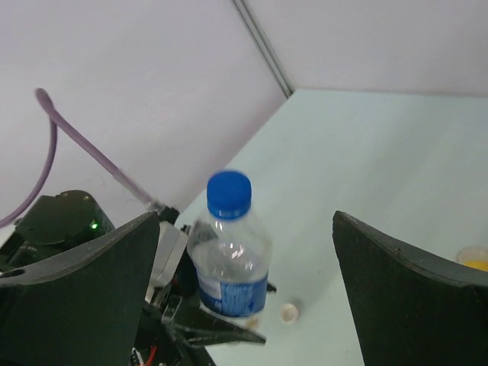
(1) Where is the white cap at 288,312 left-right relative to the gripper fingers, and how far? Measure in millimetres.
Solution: 70 millimetres right
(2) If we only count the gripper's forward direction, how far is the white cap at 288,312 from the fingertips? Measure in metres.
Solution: 0.067 metres
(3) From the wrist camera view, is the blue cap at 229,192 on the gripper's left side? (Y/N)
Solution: Y
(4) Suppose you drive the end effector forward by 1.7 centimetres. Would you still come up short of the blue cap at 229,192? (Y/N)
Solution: Y
